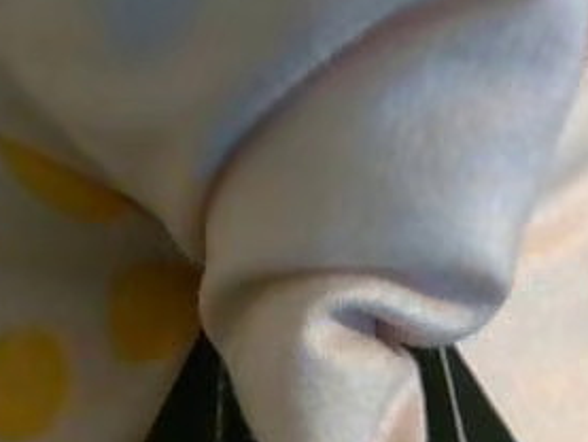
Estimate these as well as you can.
How far from the camera would you say the pink fabric at <357, 319> is in cm? Digits only.
Answer:
6.7
Find the distance between the spot at <398, 411> and the pink fabric at <357, 319>. [cm] Digits only.
Answer:
0.8
How much farther from the camera is the spot at <68, 217> than the spot at <398, 411> in cm? Digits only.
Answer:
2.4
What's the distance from my viewpoint to the spot at <119, 360> in cm? Digits only.
Answer:
9.3
Give me the range from the camera to the spot at <238, 200>. [cm] Digits only.
Answer:
7.1
Can you measure the spot at <313, 298> to the spot at <298, 366> in cm? Digits only.
Answer:
0.5
What's the depth of the spot at <455, 413> in this frame in cm? Digits only.
Answer:
7.2
Can you tell how far the spot at <298, 366> is from the camera in cm? Digits only.
Answer:
6.6
